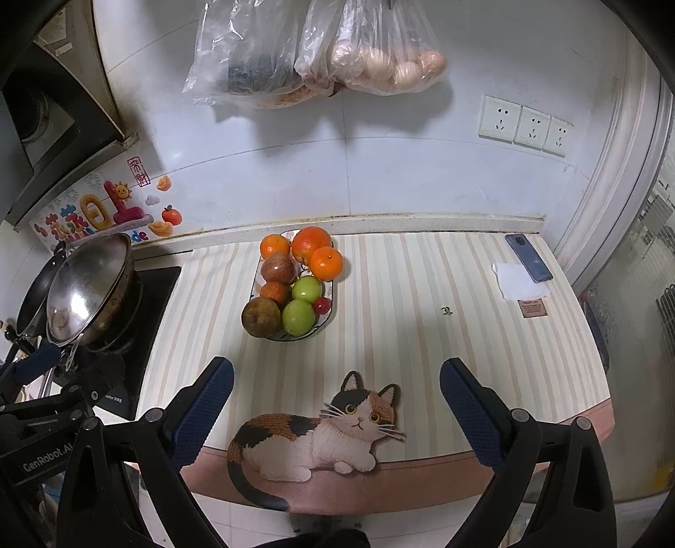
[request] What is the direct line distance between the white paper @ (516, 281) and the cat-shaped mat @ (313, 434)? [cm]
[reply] 50.5 centimeters
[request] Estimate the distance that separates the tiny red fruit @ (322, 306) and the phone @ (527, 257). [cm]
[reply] Best guess: 50.7 centimeters.
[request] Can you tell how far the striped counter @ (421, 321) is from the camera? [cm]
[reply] Approximately 44.9 centimeters.
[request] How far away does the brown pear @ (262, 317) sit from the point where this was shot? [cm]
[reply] About 38.5 centimeters.
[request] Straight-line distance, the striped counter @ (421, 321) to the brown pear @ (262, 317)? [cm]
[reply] approx 27.4 centimeters
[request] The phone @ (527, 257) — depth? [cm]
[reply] 50.8 centimeters.
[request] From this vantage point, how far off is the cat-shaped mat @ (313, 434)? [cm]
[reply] Looks like 34.7 centimeters.
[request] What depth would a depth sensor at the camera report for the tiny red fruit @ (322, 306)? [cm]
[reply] I'd say 43.7 centimeters.
